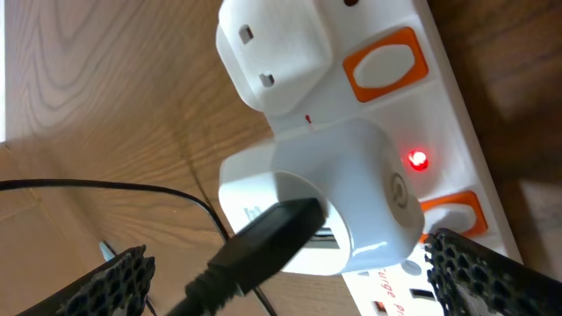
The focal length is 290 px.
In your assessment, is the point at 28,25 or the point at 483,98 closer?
the point at 483,98

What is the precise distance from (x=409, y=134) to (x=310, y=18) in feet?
0.15

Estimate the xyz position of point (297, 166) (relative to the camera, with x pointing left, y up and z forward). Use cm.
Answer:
(-0.5, -0.3, 7.8)

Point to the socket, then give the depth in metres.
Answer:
[457,114], 0.084 metres

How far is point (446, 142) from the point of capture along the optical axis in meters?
0.09

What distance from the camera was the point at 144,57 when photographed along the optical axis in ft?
0.67

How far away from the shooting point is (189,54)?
0.17 metres

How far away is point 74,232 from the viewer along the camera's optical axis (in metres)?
0.76

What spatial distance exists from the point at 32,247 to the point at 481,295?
123.1 centimetres

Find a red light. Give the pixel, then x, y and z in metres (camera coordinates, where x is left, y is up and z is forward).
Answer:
(418, 160), at (-0.044, -0.001, 0.090)

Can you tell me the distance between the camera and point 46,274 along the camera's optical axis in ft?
3.05

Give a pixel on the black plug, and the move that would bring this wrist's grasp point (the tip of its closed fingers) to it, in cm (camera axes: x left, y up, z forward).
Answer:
[262,246], offset (0.3, 1.6, -3.4)

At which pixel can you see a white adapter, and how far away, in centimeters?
[352, 202], 7.1 centimeters

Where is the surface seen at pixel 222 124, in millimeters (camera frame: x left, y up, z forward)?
(36, 21, 182)

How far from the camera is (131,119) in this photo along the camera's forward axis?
10.25 inches

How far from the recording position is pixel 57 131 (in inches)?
17.02

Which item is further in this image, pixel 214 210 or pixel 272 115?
pixel 214 210

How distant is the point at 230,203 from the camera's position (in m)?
0.10

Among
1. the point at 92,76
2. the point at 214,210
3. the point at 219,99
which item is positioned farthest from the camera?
the point at 92,76

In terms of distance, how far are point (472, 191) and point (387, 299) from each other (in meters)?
0.06

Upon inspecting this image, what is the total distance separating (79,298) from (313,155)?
6.7cm
